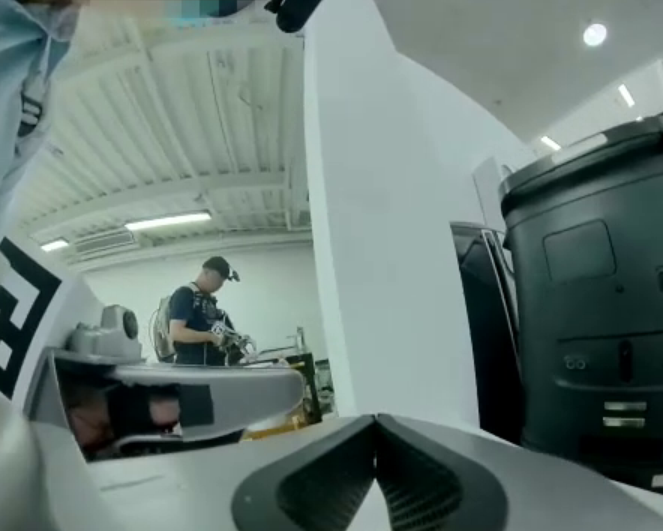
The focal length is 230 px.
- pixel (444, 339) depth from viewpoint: 1 foot
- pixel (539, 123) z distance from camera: 13 feet
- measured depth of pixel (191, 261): 12 feet
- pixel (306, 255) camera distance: 13 feet
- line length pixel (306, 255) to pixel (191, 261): 6 feet
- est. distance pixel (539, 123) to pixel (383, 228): 23 feet
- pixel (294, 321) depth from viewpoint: 12 feet
